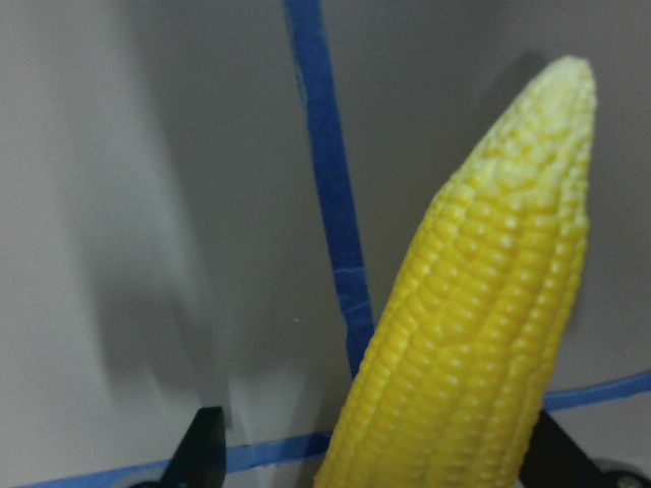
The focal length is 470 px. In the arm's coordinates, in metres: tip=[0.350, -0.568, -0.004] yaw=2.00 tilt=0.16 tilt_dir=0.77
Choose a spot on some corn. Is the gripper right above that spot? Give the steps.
Corn: pixel (444, 404)
Spot straight below the gripper: (362, 405)
Offset right in the picture ≈ 0.014 m
Offset up in the picture ≈ 0.029 m
Picture right, in the arm's axes = (cos(yaw), sin(yaw)) = (cos(2.00), sin(2.00)) = (-0.416, 0.909)
Picture up, in the arm's axes = (-sin(yaw), cos(yaw)) = (-0.909, -0.416)
Move = offset right · picture right + offset up · picture up = 0.014 · (-0.416, 0.909) + 0.029 · (-0.909, -0.416) = (-0.032, 0.001) m
Goal = tip + move = (0.350, -0.568) + (-0.032, 0.001) = (0.318, -0.567) m
Distance to move = √((-0.032)² + 0.001²) = 0.032 m
Lined up (within 0.02 m)? 0.032 ≥ 0.02, so no
